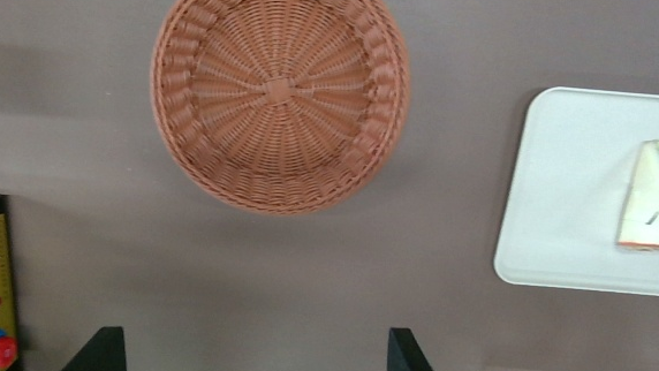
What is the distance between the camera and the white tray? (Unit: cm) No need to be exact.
57 centimetres
